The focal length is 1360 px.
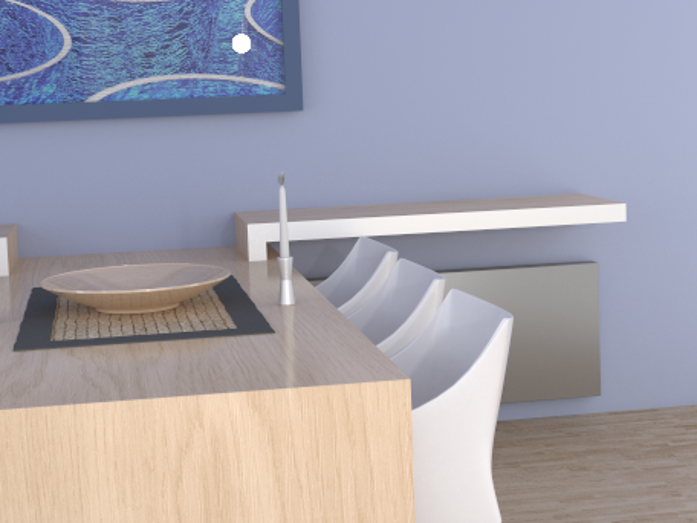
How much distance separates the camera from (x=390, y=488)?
263 centimetres

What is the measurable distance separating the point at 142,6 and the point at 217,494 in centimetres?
250

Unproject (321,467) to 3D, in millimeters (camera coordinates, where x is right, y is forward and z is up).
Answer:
(-51, 2603, -391)

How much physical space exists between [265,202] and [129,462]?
242cm

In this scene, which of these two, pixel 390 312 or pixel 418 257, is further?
pixel 418 257

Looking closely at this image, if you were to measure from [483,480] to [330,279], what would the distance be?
164 cm

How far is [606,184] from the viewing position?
16.7ft

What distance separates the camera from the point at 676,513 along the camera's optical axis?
13.1 ft

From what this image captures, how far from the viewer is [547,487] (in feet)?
14.1

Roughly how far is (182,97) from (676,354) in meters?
2.12

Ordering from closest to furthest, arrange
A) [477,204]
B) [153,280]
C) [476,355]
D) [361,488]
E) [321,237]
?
1. [361,488]
2. [476,355]
3. [153,280]
4. [321,237]
5. [477,204]

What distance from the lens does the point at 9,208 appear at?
4.72m

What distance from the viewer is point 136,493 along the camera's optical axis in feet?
8.36

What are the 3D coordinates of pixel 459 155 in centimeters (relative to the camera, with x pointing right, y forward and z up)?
(41, 498, 39)

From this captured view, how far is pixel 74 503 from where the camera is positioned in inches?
99.5

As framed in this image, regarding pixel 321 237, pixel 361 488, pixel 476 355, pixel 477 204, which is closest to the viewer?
pixel 361 488

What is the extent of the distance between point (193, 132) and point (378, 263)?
3.12 feet

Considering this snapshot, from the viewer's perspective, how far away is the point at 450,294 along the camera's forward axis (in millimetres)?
3224

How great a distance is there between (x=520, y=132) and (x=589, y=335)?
0.80 m

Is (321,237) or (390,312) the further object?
(321,237)

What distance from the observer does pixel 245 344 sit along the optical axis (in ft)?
9.88

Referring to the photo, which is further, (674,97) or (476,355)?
(674,97)

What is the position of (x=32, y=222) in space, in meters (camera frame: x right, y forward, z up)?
(-1.11, 4.74, 0.14)
